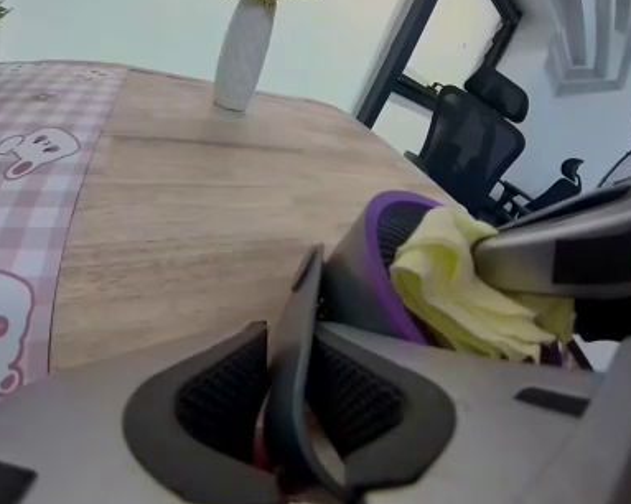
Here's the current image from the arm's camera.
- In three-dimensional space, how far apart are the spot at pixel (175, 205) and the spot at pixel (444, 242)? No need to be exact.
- around 189 millimeters
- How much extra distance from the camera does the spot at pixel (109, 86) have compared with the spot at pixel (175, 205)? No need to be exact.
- around 69 millimeters
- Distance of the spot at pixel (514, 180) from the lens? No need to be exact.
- around 1619 millimeters
